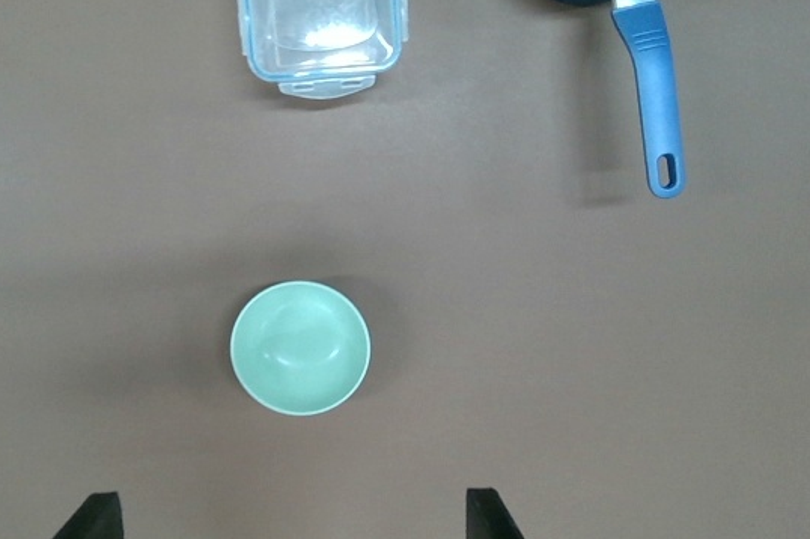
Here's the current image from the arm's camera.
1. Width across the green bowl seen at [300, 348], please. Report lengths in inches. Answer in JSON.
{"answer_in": 5.4}
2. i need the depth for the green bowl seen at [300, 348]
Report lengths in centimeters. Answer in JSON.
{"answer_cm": 60.6}
